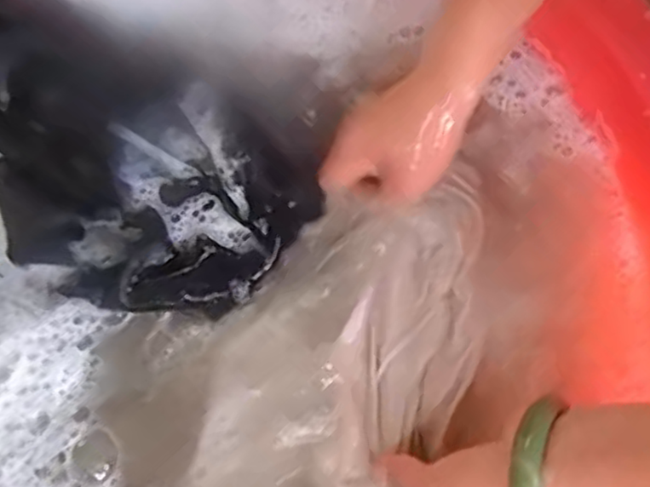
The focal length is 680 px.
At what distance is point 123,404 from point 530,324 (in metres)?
0.232

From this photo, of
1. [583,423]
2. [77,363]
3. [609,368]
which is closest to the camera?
[583,423]

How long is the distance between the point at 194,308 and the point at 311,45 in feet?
0.593

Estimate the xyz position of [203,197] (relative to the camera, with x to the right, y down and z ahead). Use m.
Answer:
(-0.069, -0.028, 0.420)

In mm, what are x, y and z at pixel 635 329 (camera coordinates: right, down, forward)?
(178, 50, 365)

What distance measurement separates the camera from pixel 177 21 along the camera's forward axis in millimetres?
453

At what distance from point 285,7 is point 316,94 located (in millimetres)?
65

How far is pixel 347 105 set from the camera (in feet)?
1.439

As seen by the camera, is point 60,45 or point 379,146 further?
point 60,45

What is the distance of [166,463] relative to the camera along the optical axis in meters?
0.383

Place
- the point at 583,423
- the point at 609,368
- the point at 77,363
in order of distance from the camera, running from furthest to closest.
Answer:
1. the point at 77,363
2. the point at 609,368
3. the point at 583,423

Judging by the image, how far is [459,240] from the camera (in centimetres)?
39.0

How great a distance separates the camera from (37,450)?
1.324 feet

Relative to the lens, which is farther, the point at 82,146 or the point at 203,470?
the point at 82,146

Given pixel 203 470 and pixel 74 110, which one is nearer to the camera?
pixel 203 470

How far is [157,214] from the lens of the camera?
0.423 metres

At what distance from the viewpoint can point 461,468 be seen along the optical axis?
0.329 meters

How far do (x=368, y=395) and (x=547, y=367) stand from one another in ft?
0.339

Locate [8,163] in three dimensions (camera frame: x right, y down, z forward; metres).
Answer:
(-0.185, -0.049, 0.443)

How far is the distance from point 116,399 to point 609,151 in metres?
0.320

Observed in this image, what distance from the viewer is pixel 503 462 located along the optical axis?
313 millimetres

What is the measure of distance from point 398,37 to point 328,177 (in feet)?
0.351

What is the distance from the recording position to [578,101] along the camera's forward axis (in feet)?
1.303
